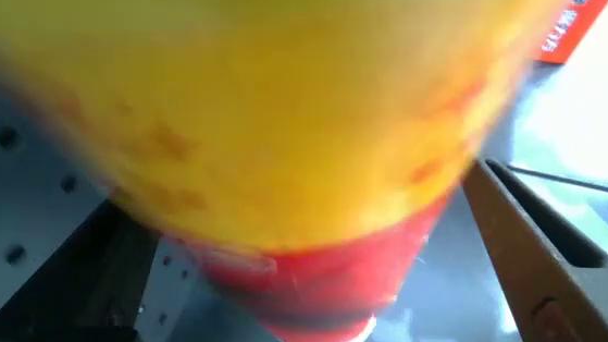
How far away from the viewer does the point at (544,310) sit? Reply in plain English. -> Around 8.1 cm.
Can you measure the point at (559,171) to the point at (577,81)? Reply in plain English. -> Looks like 9.4 cm.
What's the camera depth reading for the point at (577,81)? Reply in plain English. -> Looks like 28.3 cm.
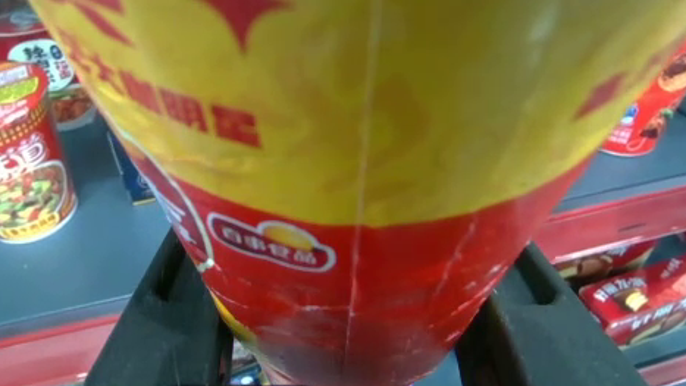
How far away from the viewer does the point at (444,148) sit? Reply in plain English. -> Around 4.0 cm.
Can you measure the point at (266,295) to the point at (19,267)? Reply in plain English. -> Looks like 32.7 cm.
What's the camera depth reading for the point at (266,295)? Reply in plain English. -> Looks like 6.3 cm.
